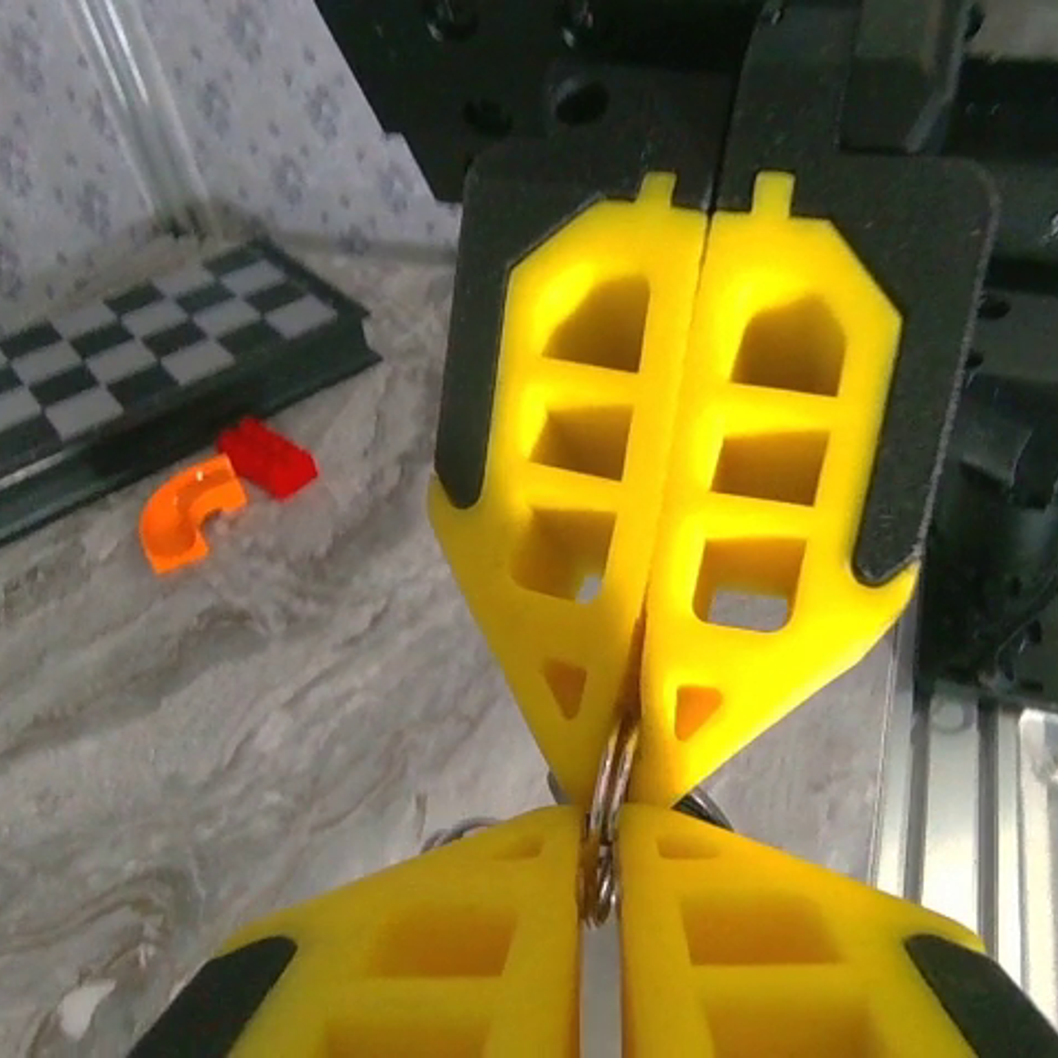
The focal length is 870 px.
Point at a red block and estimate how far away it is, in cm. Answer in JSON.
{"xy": [263, 457], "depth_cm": 54.8}
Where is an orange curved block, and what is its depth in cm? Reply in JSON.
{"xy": [206, 490], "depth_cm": 53.3}
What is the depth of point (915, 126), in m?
0.080
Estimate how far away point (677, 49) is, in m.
0.092
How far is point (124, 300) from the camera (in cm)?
65.7
